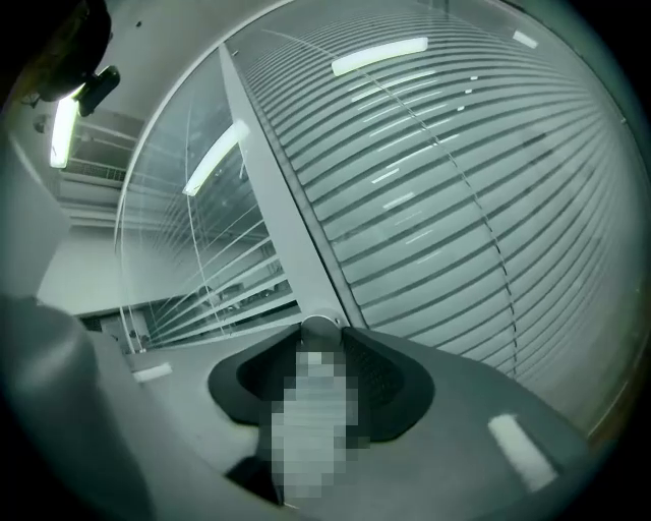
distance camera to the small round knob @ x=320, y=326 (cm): 10.5
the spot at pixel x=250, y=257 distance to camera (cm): 19.1
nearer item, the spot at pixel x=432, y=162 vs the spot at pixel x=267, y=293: spot at pixel x=432, y=162
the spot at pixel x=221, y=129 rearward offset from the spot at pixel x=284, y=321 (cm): 3.1
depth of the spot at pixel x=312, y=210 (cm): 15.3
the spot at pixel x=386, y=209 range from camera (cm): 13.6
